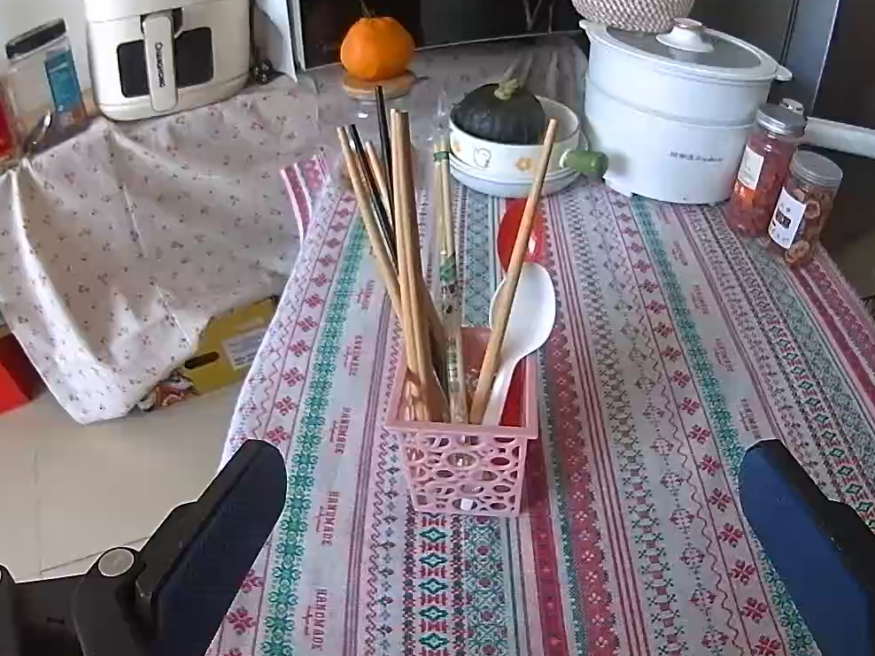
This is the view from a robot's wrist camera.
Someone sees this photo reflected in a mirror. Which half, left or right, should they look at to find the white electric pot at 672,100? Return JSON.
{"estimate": "left"}

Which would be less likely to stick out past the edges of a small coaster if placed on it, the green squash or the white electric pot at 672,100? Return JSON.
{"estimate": "the green squash"}

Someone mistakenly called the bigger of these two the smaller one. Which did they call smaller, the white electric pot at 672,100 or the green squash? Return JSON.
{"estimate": "the white electric pot"}

